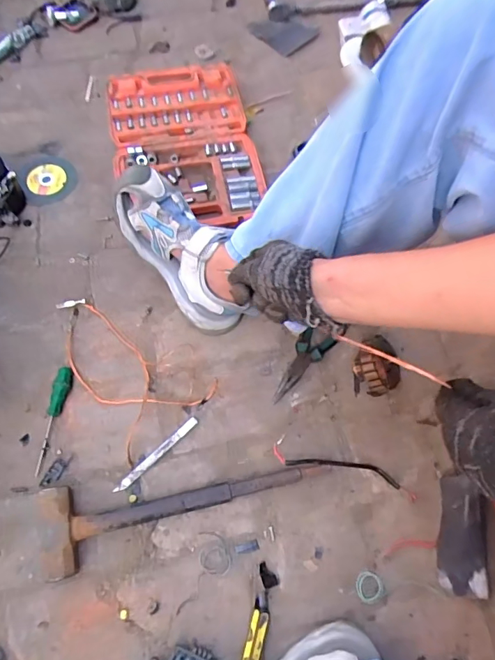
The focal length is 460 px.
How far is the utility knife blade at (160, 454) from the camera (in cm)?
60.4
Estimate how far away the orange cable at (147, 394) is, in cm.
64.8
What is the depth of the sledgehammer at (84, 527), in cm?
56.8
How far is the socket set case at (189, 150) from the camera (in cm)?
81.8
